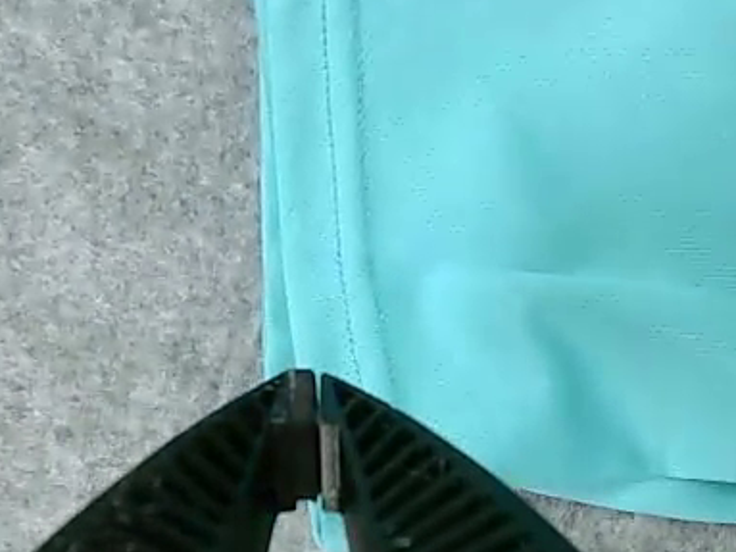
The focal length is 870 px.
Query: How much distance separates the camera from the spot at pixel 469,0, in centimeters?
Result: I'd say 18.5 centimeters.
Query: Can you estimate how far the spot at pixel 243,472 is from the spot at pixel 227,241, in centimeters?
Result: Straight line: 9.6 centimeters.
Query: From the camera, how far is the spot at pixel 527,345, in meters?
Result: 0.198 meters or so.
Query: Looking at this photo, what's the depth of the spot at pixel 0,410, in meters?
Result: Somewhere near 0.207 meters.
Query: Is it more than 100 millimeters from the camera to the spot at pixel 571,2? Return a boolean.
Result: true
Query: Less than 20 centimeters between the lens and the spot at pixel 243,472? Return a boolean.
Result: true
